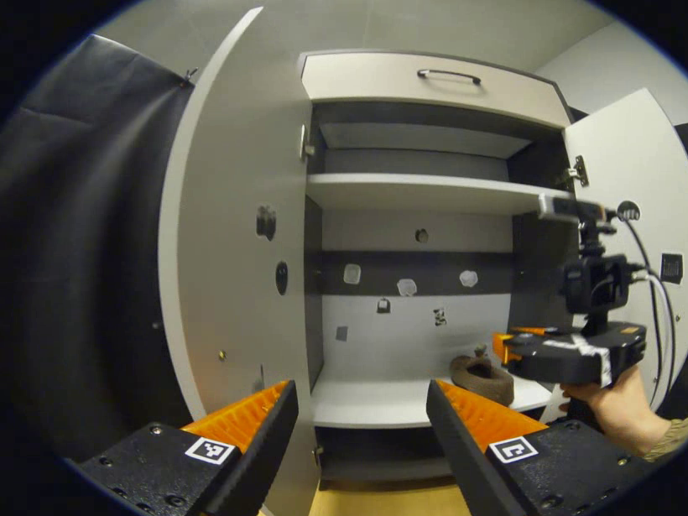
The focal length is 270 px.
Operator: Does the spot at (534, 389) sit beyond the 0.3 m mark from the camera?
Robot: yes
